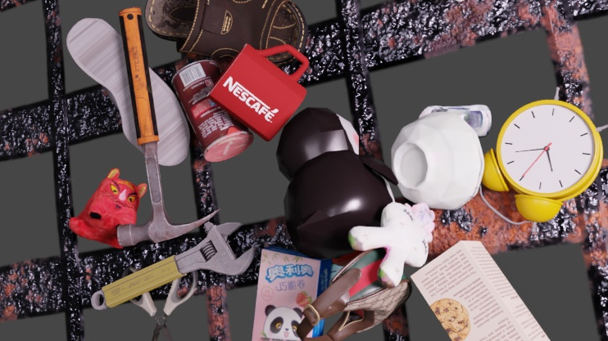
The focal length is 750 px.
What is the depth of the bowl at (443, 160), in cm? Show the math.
Opposite edges: (437, 112), (437, 209)
Real span across the view ~ 11.1 cm
Apparent span = 209 - 112 = 97 px
Depth = focal length * real span / apparent span = 750 * 11.1 / 97 = 85.8 cm
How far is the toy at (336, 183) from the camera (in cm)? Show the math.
Opposite edges: (326, 108), (326, 258)
Real span across the view ~ 17.9 cm
Apparent span = 258 - 108 = 150 px
Depth = focal length * real span / apparent span = 750 * 17.9 / 150 = 89.5 cm
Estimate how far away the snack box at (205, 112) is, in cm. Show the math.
Opposite edges: (187, 63), (233, 157)
Real span across the view ~ 14.1 cm
Apparent span = sqrt((233 - 187)**2 + (157 - 63)**2) = 105 px
Depth = focal length * real span / apparent span = 750 * 14.1 / 105 = 100.7 cm
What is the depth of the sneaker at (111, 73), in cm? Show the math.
Opposite edges: (83, 18), (181, 163)
Real span across the view ~ 24.9 cm
Apparent span = sqrt((181 - 83)**2 + (163 - 18)**2) = 175 px
Depth = focal length * real span / apparent span = 750 * 24.9 / 175 = 106.7 cm
